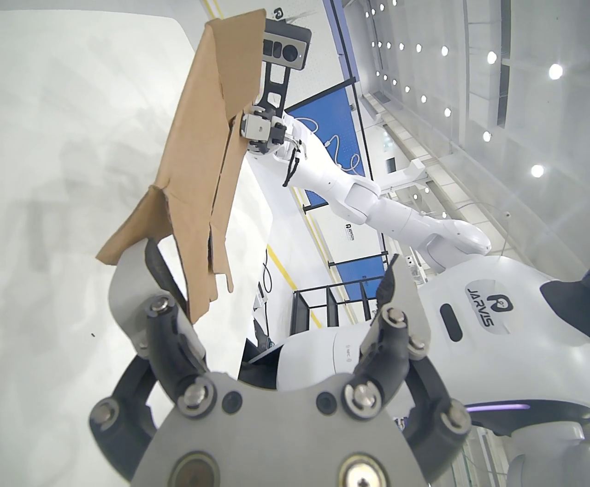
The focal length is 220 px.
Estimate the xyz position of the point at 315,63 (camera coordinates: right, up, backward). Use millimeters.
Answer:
(375, 2088, -2411)

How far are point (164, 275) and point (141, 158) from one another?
1.052ft

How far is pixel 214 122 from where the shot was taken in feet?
0.447

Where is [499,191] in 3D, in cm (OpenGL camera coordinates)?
(378.2, 97.9, -359.4)

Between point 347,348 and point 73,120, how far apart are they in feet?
2.038

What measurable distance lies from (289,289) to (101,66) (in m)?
2.217

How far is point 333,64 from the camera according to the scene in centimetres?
239.0

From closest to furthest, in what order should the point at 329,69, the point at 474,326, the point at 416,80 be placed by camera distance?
the point at 474,326, the point at 329,69, the point at 416,80

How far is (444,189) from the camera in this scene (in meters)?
4.539

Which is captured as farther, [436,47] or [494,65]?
[436,47]

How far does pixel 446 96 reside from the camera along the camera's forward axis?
13.561ft

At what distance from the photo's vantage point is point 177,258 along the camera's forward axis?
359 millimetres

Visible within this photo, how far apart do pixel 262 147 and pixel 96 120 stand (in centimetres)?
22.3

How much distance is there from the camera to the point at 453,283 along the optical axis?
399 mm

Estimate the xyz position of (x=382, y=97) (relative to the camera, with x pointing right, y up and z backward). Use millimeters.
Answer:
(2786, 4131, -5896)

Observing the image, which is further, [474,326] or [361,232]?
[361,232]

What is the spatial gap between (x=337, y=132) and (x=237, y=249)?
293.8 centimetres

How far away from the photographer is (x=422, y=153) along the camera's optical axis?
5071 mm

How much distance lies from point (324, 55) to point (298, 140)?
2.831m

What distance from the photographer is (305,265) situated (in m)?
3.079

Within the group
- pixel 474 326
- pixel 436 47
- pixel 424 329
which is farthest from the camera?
pixel 436 47

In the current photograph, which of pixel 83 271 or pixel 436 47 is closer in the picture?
pixel 83 271

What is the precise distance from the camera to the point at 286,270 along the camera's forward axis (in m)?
2.397
